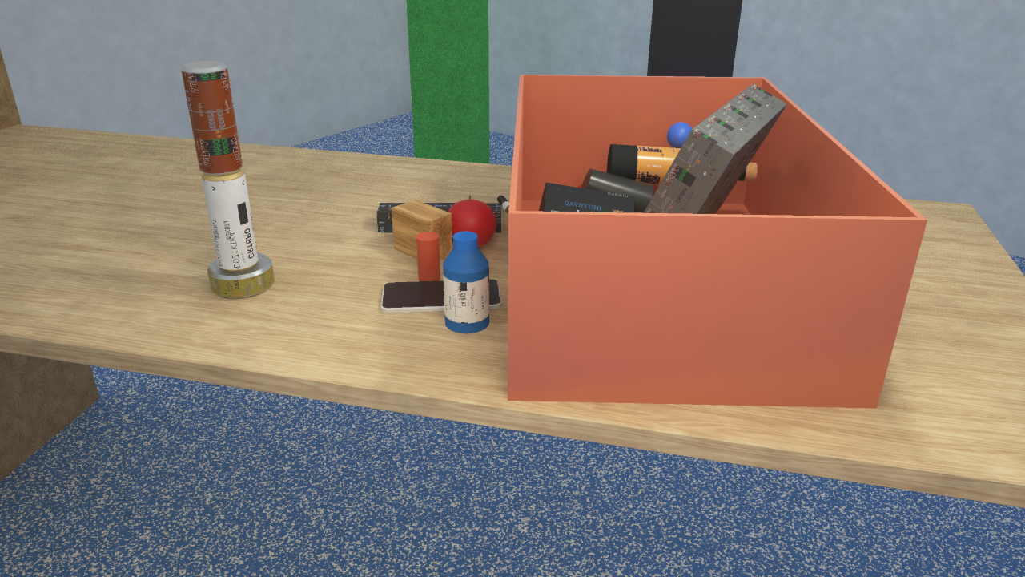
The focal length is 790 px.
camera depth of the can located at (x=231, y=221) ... 1.026m
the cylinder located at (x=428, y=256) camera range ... 1.093m
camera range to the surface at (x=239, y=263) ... 1.054m
